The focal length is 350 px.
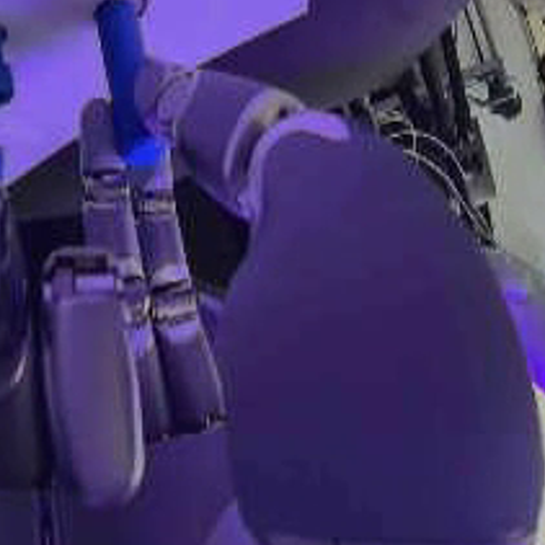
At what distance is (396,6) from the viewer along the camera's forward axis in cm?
25.9

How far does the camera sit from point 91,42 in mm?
126

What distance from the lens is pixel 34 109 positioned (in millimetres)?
150

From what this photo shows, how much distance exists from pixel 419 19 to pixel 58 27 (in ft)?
1.123

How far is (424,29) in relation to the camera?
1.153ft

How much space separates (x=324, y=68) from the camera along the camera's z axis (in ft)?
1.160

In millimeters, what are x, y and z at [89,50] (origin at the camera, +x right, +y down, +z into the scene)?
(-82, -80, 130)

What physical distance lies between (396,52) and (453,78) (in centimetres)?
21.3

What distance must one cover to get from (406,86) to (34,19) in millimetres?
656

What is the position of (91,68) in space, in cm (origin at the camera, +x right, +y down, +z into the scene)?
(-8.9, -8.1, 14.5)

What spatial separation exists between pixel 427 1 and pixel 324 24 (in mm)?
116

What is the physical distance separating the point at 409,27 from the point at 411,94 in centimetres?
31.6

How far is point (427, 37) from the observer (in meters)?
0.387

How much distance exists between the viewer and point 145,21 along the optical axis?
135mm

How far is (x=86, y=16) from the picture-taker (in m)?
0.107

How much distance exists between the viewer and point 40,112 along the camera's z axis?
0.513 ft

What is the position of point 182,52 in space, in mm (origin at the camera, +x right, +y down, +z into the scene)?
(-52, -104, 184)
